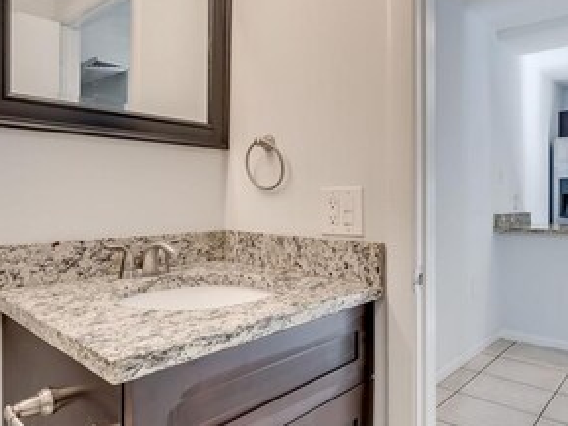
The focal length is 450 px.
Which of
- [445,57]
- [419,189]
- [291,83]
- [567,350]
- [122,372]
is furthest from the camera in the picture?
[567,350]

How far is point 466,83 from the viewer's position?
303 cm

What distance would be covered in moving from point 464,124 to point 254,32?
1.98m

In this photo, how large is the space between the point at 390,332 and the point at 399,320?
0.14ft

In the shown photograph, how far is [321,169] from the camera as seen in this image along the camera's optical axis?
4.05 feet

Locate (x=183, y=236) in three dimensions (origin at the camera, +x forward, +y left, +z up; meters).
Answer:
(1.36, 0.32, -0.07)

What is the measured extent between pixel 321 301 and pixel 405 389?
0.34 metres

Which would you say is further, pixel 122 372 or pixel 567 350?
pixel 567 350

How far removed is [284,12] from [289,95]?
0.25m

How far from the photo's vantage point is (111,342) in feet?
2.12

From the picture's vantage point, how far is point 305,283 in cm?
114

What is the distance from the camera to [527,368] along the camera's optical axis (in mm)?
2996

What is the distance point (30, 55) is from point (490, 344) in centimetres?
346

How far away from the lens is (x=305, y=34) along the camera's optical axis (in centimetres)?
127

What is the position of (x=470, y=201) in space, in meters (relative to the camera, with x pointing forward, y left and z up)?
(3.05, -1.18, 0.07)

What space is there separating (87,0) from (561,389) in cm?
300

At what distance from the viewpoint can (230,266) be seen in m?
1.40

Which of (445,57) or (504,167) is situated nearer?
(445,57)

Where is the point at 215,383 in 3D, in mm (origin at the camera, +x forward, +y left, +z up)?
(741, 122, -289)

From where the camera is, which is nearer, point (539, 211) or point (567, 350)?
point (567, 350)

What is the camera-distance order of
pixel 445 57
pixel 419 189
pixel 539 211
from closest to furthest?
pixel 419 189 < pixel 445 57 < pixel 539 211

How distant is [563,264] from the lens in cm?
337

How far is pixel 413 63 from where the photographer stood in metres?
1.07
